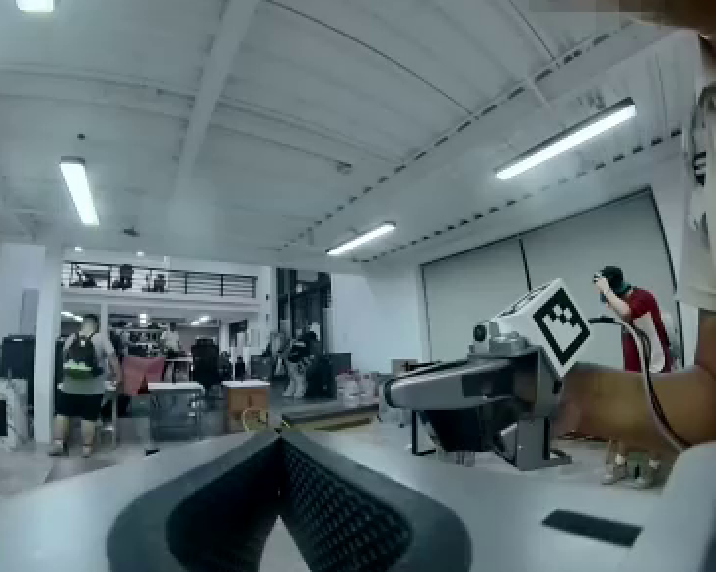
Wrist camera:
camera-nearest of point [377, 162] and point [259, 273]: point [377, 162]
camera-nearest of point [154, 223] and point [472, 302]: point [154, 223]
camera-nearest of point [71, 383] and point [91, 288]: point [71, 383]
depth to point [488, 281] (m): 4.43
